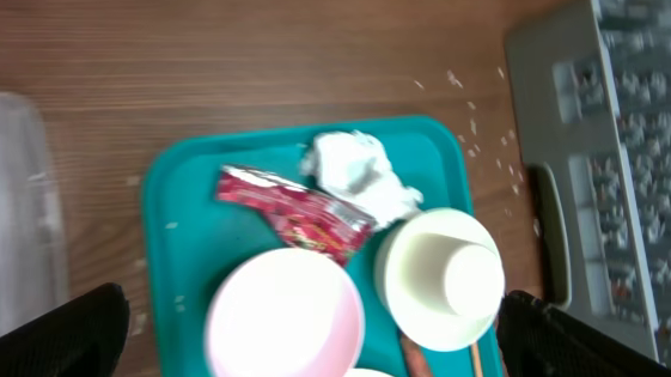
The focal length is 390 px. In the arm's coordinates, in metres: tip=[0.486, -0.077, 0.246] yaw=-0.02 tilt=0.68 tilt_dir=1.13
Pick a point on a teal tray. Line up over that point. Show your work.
Teal tray: pixel (206, 232)
Spot straight below the gripper: (221, 250)
Offset right in the image: about -0.013 m
Offset up in the image: about 0.015 m
Image right, in the arm's axes = (cos(yaw), sin(yaw)) = (cos(-0.02), sin(-0.02)) = (1.000, -0.020)
Image up, in the arm's axes = (-sin(yaw), cos(yaw)) = (0.020, 1.000)
Move = offset right * image right + offset up * image up = -0.013 * (1.000, -0.020) + 0.015 * (0.020, 1.000) = (-0.013, 0.015) m
New position = tip + move = (0.486, -0.077) + (-0.013, 0.015) = (0.473, -0.062) m
Distance to move = sqrt((-0.013)^2 + 0.015^2) = 0.01985 m
Lined up before the move (within 0.02 m)? 0.01985 < 0.02, so yes
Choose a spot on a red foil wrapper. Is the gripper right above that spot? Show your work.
Red foil wrapper: pixel (317, 222)
Spot straight below the gripper: (221, 250)
Offset right in the image: about 0.074 m
Offset up in the image: about 0.024 m
Image right, in the arm's axes = (cos(yaw), sin(yaw)) = (cos(-0.02), sin(-0.02)) = (1.000, -0.020)
Image up, in the arm's axes = (-sin(yaw), cos(yaw)) = (0.020, 1.000)
Move = offset right * image right + offset up * image up = 0.074 * (1.000, -0.020) + 0.024 * (0.020, 1.000) = (0.074, 0.023) m
New position = tip + move = (0.486, -0.077) + (0.074, 0.023) = (0.560, -0.054) m
Distance to move = sqrt(0.074^2 + 0.023^2) = 0.077 m
Lined up (within 0.02 m)? 0.077 >= 0.02, so no
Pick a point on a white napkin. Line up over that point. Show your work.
White napkin: pixel (346, 160)
Spot straight below the gripper: (221, 250)
Offset right in the image: about 0.100 m
Offset up in the image: about 0.078 m
Image right, in the arm's axes = (cos(yaw), sin(yaw)) = (cos(-0.02), sin(-0.02)) = (1.000, -0.020)
Image up, in the arm's axes = (-sin(yaw), cos(yaw)) = (0.020, 1.000)
Move = offset right * image right + offset up * image up = 0.100 * (1.000, -0.020) + 0.078 * (0.020, 1.000) = (0.102, 0.076) m
New position = tip + move = (0.486, -0.077) + (0.102, 0.076) = (0.588, -0.001) m
Distance to move = sqrt(0.102^2 + 0.076^2) = 0.127 m
Lined up before the move (within 0.02 m)? 0.127 >= 0.02, so no
